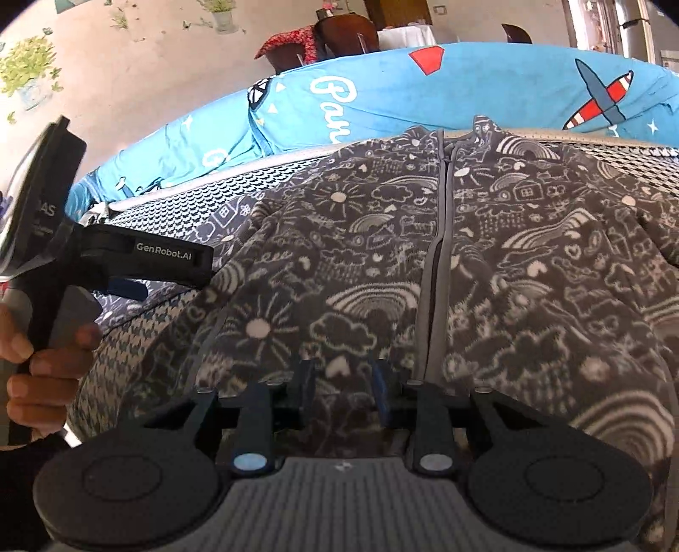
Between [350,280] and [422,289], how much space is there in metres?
0.056

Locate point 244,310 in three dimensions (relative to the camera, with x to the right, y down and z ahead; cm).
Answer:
(-6.3, 1.0, 19.9)

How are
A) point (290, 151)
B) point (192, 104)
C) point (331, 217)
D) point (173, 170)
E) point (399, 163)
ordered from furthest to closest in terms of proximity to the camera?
point (192, 104) → point (173, 170) → point (290, 151) → point (399, 163) → point (331, 217)

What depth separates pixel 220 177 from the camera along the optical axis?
58.2 centimetres

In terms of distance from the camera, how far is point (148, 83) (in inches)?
43.47

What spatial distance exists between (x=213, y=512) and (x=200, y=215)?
0.488 m

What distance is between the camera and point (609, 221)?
0.179m

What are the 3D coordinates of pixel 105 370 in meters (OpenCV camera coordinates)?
(-0.224, 0.072, 0.231)

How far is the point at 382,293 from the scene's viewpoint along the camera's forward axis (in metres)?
0.205

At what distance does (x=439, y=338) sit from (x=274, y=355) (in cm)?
9.0

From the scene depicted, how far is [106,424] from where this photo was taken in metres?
0.186

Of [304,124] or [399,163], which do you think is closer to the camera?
[399,163]

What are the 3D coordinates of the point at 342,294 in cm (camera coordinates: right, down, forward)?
(0.0, 0.0, 21.2)

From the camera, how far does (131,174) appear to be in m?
0.693

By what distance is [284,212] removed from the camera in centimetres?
29.6

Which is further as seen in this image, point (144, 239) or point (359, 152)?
point (359, 152)

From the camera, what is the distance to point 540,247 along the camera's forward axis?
0.190m

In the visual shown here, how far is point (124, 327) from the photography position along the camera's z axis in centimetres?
27.6

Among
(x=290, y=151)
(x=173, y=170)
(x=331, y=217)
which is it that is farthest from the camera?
(x=173, y=170)

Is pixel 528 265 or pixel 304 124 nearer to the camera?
pixel 528 265

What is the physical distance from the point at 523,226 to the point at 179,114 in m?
1.716

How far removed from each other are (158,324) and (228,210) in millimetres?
172

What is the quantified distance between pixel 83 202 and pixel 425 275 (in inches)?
41.26
